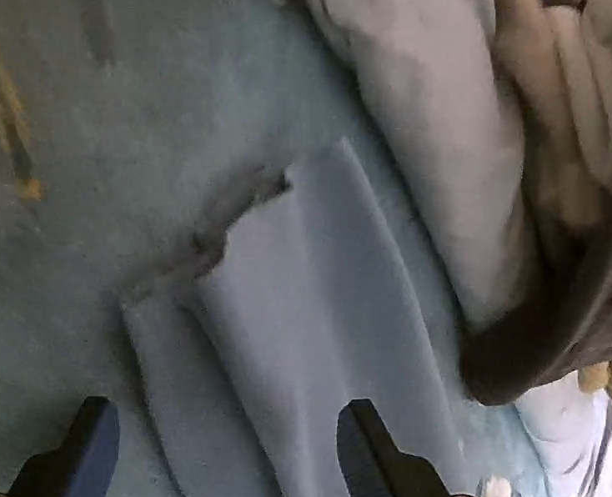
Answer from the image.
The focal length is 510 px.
[INFO] camera proximity the point at (235,97) vs the point at (173,137): the point at (173,137)
[INFO] the point at (388,85) camera range: 0.221 m
[INFO] the point at (441,390) depth from viewpoint: 0.228 m
[INFO] Distance (the point at (235,97), the point at (27,394)): 0.122 m
[INFO] the point at (609,404) rearward offset from the point at (37,355): 0.491 m
[INFO] the point at (27,394) camera range: 0.099 m
